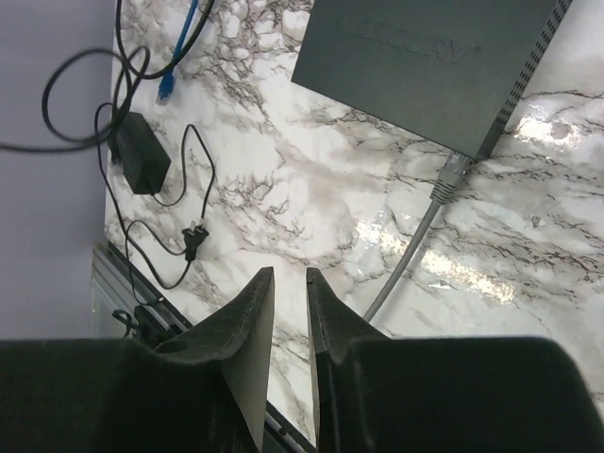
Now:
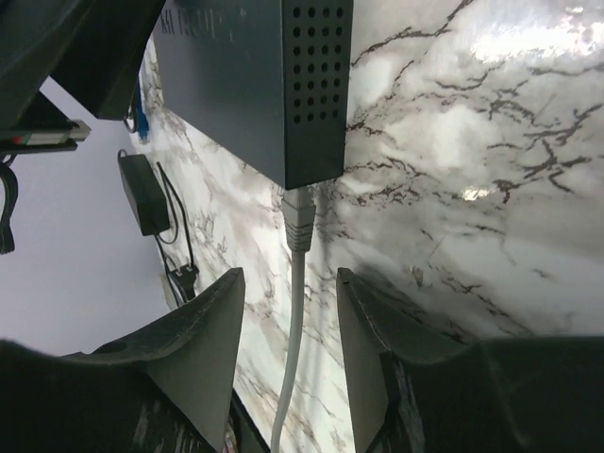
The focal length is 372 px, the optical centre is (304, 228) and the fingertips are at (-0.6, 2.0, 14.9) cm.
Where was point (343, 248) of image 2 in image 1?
[467, 206]
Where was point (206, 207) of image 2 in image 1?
[264, 173]
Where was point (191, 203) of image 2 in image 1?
[231, 168]
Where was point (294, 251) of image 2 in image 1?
[440, 203]
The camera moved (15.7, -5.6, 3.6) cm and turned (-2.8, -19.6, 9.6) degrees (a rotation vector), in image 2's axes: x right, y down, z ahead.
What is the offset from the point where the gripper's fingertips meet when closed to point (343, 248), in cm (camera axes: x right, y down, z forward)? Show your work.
Same point in image 1: (467, 206)
Lens distortion: small
Without the rotation = (467, 206) rotated by (2.8, 19.6, -9.6) degrees = (645, 133)
Shift in x = 645 - 343 = 302 px
Pixels from centre = 645 - 304 = 341 px
Depth = (focal length × move right - pixels from centre × move ahead) / shift = (372 × 15.7 - 341 × 3.6) / 302 = (5840.4 - 1227.6) / 302 = 4612.8 / 302 = 15.3 cm
Right of the camera = (x - centre x) × depth / focal length = (343 - 304) × 15.3 / 372 = 1.6 cm
Down from the camera = (y - centre y) × depth / focal length = (248 - 228) × 15.3 / 372 = 0.8 cm
Offset = (right, down, depth) - fingertips = (1.6, 0.8, 15.3) - (-0.6, 2.0, 14.9) = (2.2, -1.2, 0.4) cm
Is that point where the fingertips would close? maybe
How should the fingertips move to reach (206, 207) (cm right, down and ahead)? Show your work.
Same point in image 1: (264, 173)
Lens distortion: small
Without the rotation = (264, 173) rotated by (2.8, 19.6, -9.6) degrees = (382, 150)
Shift in x = 382 - 206 = 176 px
Pixels from centre = 382 - 304 = 78 px
Depth = (focal length × move right - pixels from centre × move ahead) / shift = (372 × 15.7 - 78 × 3.6) / 176 = (5840.4 - 280.8) / 176 = 5559.6 / 176 = 31.6 cm
Right of the camera = (x - centre x) × depth / focal length = (206 - 304) × 31.6 / 372 = -8.3 cm
Down from the camera = (y - centre y) × depth / focal length = (207 - 228) × 31.6 / 372 = -1.8 cm
Offset = (right, down, depth) - fingertips = (-8.3, -1.8, 31.6) - (-0.6, 2.0, 14.9) = (-7.7, -3.8, 16.7) cm
Is that point where the fingertips would close? no
